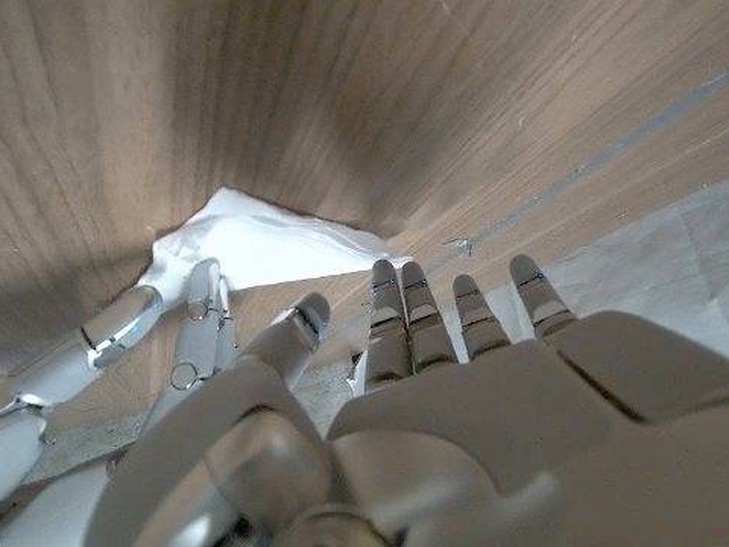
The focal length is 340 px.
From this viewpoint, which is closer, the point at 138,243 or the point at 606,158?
the point at 138,243

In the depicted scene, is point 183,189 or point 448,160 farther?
point 448,160

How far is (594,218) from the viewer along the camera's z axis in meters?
0.360

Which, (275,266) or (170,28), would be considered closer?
(170,28)

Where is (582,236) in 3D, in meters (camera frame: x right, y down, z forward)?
(0.278, -0.043, 0.420)

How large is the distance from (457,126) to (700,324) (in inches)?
15.48

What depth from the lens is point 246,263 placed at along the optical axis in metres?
0.207

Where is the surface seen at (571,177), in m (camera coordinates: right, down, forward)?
(0.154, -0.065, 0.246)

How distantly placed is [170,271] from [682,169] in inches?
16.39

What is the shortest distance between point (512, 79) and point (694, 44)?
0.302 feet

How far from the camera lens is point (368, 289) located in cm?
37.6

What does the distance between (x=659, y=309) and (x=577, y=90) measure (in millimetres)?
360

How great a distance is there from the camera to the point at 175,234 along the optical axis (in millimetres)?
172

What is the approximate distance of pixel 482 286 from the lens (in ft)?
1.794

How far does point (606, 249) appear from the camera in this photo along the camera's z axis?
1.473 ft

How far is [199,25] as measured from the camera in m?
0.091

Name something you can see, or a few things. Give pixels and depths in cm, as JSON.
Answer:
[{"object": "paper towel", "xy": [265, 245], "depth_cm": 19.5}]

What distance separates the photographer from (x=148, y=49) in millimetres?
93
